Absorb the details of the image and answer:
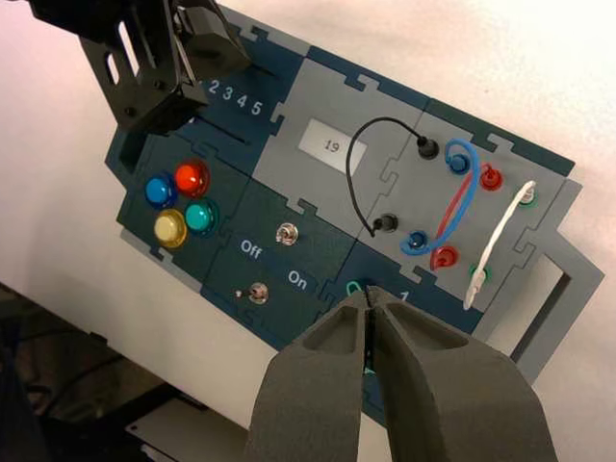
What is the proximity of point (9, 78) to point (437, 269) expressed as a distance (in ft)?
2.030

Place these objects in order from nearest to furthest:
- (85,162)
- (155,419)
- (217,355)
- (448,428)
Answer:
1. (448,428)
2. (217,355)
3. (85,162)
4. (155,419)

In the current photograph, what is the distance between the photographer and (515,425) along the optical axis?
67 mm

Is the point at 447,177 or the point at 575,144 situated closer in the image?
the point at 447,177

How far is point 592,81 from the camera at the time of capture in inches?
11.67

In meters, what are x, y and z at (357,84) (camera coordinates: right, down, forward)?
(0.036, -0.104, 0.288)

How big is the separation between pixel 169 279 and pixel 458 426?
450mm

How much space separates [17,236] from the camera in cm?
58.6

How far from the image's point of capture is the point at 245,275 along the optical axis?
33.3 cm

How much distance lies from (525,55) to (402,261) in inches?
7.93

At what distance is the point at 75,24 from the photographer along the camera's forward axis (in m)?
0.222

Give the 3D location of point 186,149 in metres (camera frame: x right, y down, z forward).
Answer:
(-0.101, -0.068, 0.352)

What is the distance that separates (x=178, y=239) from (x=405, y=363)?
0.973 ft

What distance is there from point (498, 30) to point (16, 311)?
0.537 m

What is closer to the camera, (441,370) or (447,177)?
(441,370)

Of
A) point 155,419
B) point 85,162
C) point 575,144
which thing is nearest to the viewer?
point 575,144

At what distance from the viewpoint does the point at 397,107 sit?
0.907ft

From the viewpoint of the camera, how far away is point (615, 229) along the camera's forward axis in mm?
295

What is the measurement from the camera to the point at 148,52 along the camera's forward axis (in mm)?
216

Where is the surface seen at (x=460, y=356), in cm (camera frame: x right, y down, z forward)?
(3.2, 2.6, 8.2)

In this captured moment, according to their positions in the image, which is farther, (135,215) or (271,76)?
(135,215)

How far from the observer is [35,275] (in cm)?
57.6

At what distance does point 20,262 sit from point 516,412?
0.669 metres
